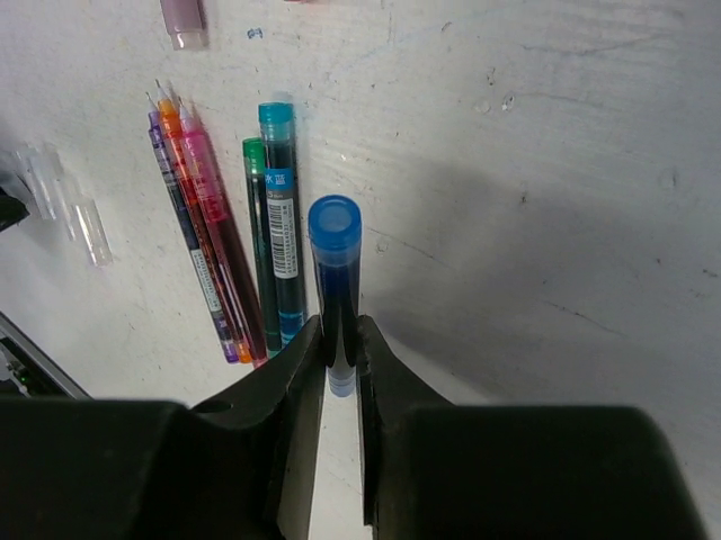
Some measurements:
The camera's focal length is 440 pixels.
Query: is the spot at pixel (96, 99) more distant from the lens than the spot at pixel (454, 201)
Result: Yes.
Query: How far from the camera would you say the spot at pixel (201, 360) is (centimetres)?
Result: About 25.1 cm.
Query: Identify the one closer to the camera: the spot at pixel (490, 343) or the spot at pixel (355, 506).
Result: The spot at pixel (490, 343).
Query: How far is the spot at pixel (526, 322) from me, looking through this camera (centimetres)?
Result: About 12.0 cm.
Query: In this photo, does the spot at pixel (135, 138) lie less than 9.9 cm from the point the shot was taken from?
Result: No.
